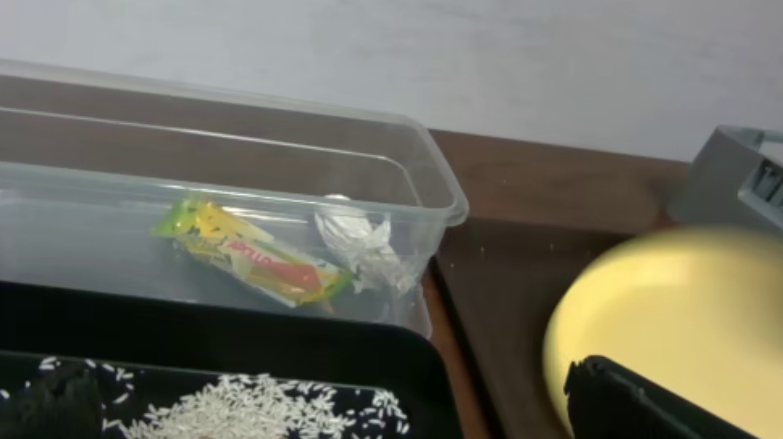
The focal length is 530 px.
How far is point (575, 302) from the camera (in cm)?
34.4
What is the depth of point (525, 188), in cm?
55.2
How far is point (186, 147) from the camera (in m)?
0.370
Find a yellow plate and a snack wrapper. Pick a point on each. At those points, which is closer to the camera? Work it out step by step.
Yellow plate: pixel (704, 305), depth ~ 34.1 cm
Snack wrapper: pixel (226, 242), depth ~ 27.0 cm
Depths: 27.0 < 34.1
Answer: snack wrapper
